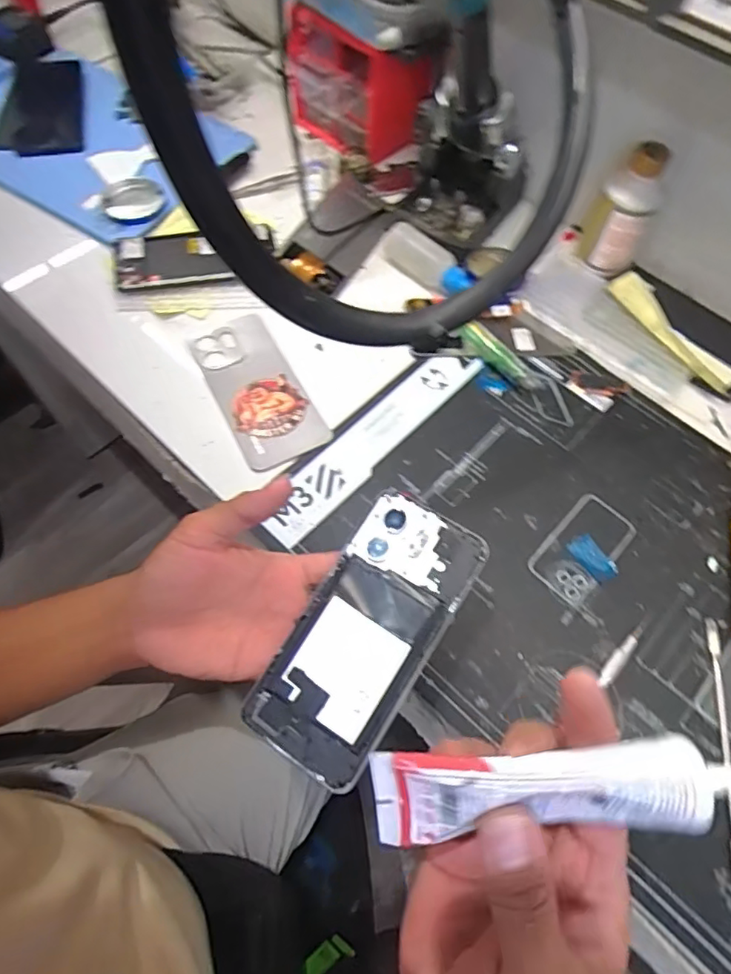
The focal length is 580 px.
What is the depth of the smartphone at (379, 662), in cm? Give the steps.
Edge pixels: (436, 514), (290, 760)
True size across the view ≈ 16.6 cm
Size in the image = √((436 - 290)² + (760 - 514)²) = 286 px
Depth = focal length × true size / size in the image = 580 × 16.6 / 286 = 33.7 cm
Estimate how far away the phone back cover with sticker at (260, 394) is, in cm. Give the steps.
Edge pixels: (230, 321), (299, 457)
True size across the view ≈ 13.3 cm
Size in the image = √((299 - 230)² + (457 - 321)²) = 153 px
Depth = focal length × true size / size in the image = 580 × 13.3 / 153 = 50.4 cm
